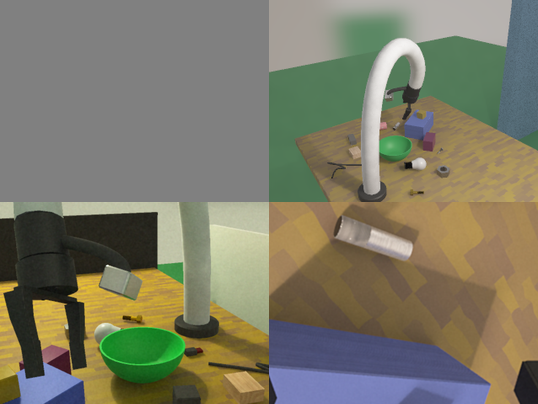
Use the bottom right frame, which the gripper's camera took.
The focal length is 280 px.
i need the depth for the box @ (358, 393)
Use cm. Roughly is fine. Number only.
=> 13
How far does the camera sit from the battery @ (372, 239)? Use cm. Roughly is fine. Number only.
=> 17
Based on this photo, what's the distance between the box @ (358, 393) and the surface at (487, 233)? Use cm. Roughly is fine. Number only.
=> 16
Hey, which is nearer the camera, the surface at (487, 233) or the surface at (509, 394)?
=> surface at (487, 233)
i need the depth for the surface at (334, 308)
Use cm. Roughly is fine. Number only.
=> 18
